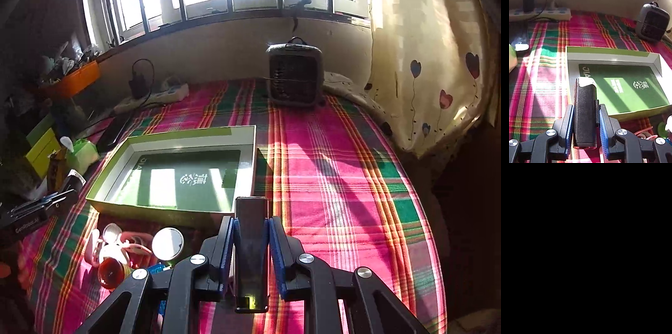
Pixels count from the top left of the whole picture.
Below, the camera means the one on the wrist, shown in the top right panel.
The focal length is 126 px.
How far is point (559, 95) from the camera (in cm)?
20.2
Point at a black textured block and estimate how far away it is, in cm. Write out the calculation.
Position in the image: (585, 112)
Edges: (573, 112), (598, 113)
Apparent size = √((598 − 573)² + (113 − 112)²) = 25 px
Physical size ≈ 2.2 cm
Depth = focal length × physical size / apparent size = 126 × 2.2 / 25 = 11.1 cm
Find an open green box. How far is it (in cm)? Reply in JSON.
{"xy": [626, 57], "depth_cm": 28.0}
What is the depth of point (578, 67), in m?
0.254
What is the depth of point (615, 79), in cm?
24.7
